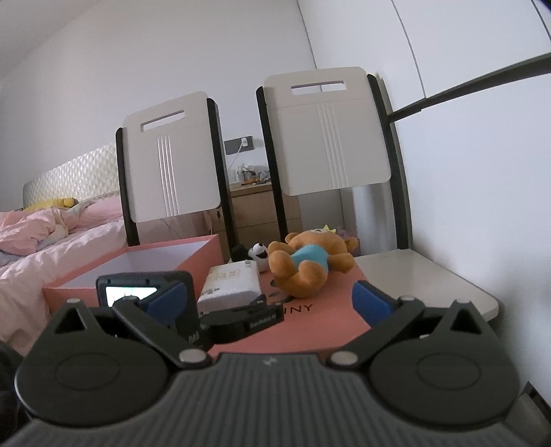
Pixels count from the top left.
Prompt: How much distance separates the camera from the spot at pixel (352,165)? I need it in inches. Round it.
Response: 24 inches

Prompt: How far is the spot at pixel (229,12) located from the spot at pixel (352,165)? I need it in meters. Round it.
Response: 1.54 meters

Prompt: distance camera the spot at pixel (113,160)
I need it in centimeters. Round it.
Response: 142 centimeters

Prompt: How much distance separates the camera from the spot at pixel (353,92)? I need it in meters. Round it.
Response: 0.60 meters

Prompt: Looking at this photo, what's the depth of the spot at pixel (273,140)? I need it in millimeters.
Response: 630 millimeters

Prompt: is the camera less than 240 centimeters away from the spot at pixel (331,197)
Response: Yes

